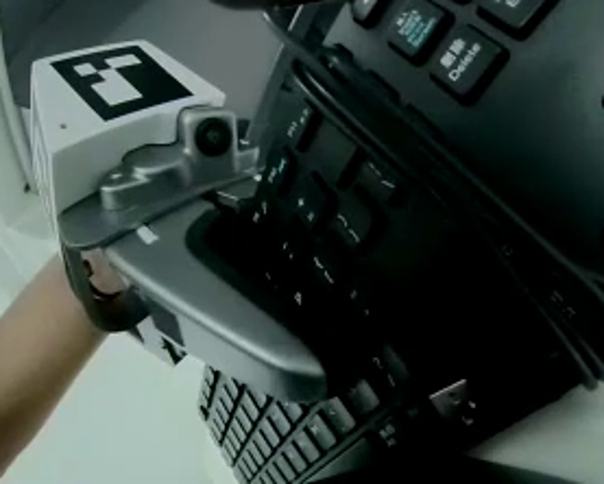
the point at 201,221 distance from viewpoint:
15.3 centimetres
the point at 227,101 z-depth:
40.6 centimetres
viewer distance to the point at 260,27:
32.1 centimetres
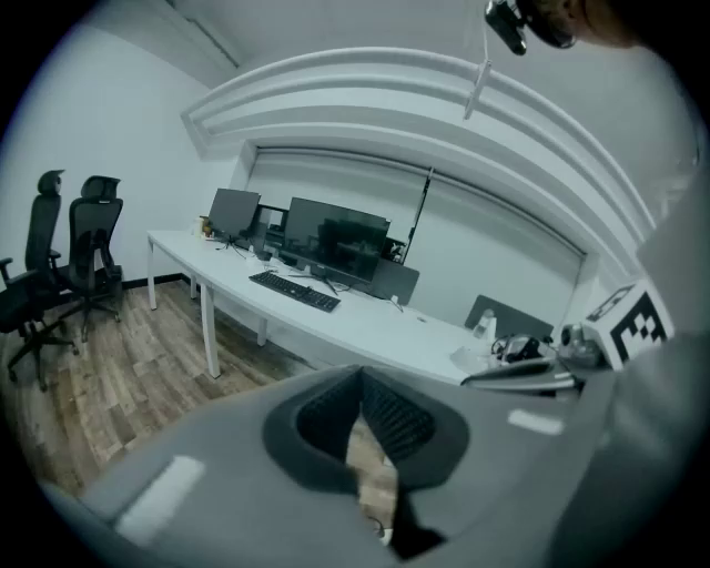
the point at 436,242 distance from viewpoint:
124.7 centimetres
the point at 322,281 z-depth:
108.3 centimetres
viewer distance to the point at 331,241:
95.0 centimetres
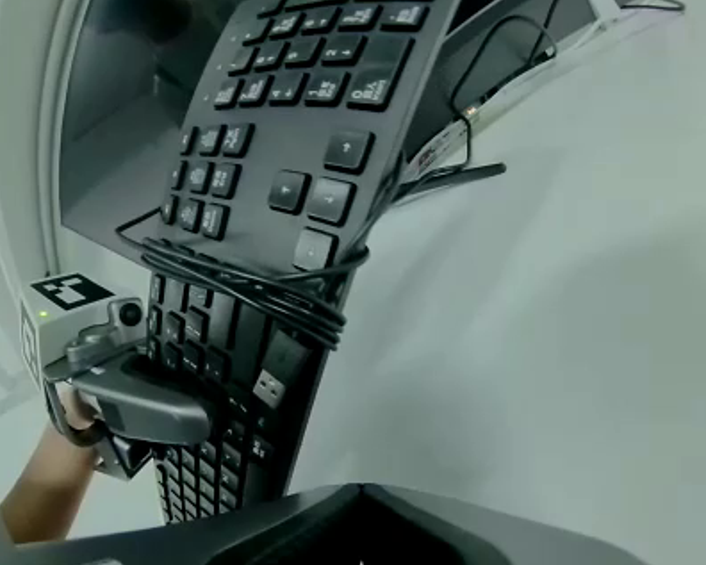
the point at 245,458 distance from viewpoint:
12.5 centimetres
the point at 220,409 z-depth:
13.2 centimetres
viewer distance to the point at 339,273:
11.5 centimetres
